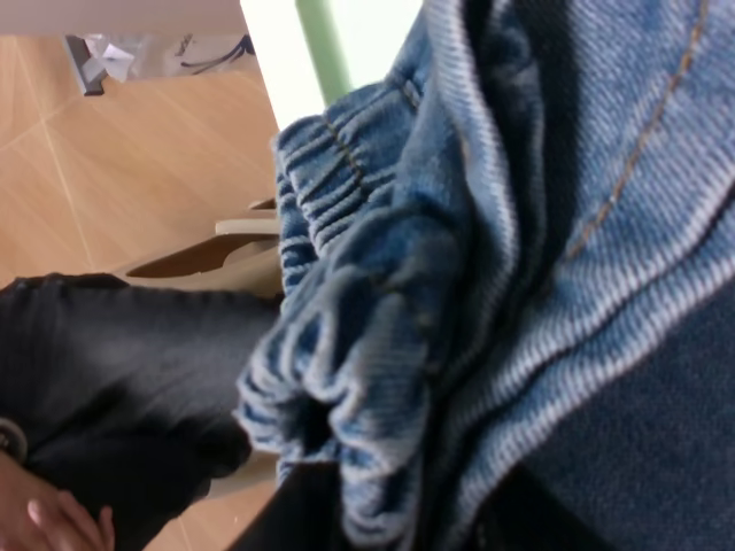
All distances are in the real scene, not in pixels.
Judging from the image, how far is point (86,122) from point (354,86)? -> 5.2 ft.
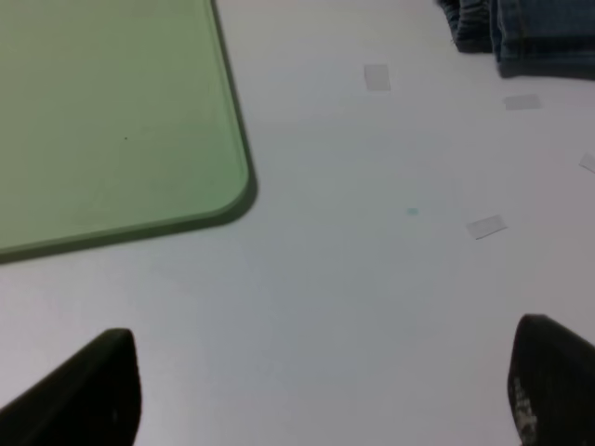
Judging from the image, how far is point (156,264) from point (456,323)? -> 0.6 ft.
